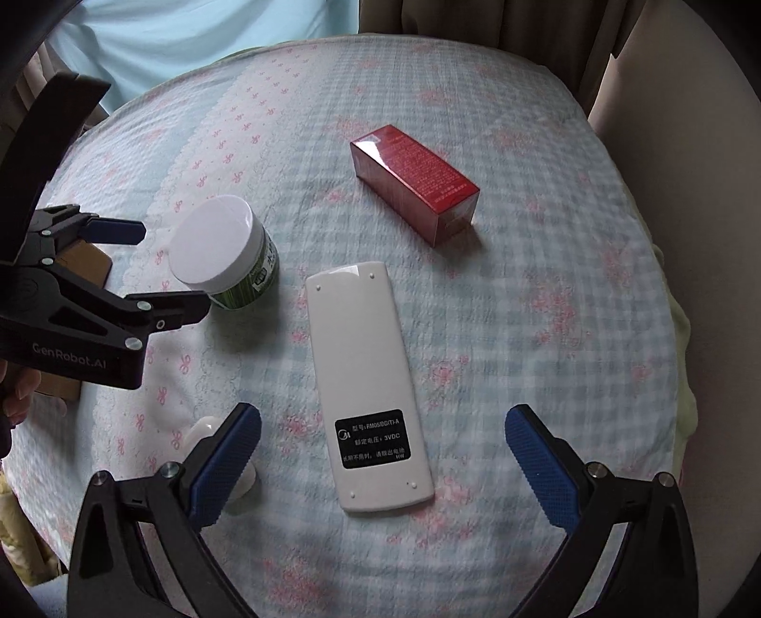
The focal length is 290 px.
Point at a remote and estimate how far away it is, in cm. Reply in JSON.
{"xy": [364, 380], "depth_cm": 17.1}
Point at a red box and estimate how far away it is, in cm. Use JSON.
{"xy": [415, 179], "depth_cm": 18.4}
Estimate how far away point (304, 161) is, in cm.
24.3
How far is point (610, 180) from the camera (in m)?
0.231
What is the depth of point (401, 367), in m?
0.172
